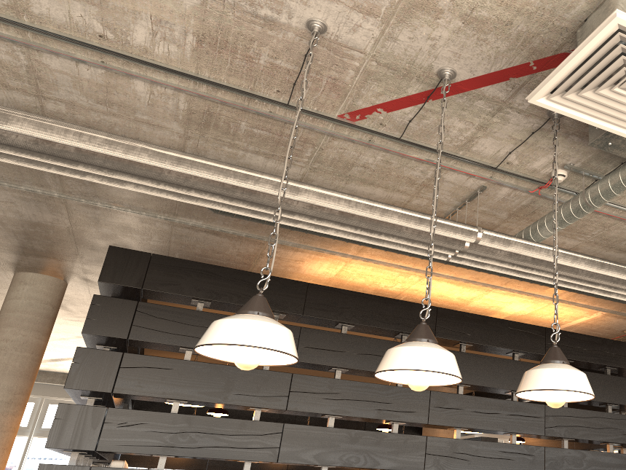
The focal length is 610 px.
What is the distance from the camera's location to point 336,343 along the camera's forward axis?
5311 mm

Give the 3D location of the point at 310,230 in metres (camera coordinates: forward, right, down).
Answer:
(4.46, -0.01, -0.03)

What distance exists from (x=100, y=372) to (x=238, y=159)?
186cm

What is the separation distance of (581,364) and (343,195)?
12.2 ft

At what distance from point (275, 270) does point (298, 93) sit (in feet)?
10.4

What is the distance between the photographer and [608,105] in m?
2.39

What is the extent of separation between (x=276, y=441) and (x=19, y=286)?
3.88 meters

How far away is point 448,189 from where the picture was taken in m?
4.19

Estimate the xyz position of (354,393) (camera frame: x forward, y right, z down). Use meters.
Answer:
(5.20, 0.35, 1.33)

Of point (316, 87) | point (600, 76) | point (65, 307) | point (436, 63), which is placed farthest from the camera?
point (65, 307)

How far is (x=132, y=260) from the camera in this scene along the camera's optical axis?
5.19m

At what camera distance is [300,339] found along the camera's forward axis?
207 inches

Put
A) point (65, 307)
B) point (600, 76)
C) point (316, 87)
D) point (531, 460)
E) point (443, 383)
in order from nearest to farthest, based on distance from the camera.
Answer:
point (600, 76)
point (443, 383)
point (316, 87)
point (531, 460)
point (65, 307)

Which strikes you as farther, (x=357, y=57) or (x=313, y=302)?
(x=313, y=302)

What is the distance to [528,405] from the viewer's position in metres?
5.49

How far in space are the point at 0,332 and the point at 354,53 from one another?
5707 millimetres

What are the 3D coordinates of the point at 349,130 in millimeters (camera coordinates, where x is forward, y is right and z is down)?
(3715, 214, -625)

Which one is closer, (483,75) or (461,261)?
(483,75)

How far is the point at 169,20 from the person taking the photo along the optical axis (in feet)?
10.2

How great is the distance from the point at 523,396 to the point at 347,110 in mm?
1847

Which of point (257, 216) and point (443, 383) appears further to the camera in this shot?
point (257, 216)

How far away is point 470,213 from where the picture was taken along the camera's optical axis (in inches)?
177

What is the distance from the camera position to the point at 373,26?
284cm
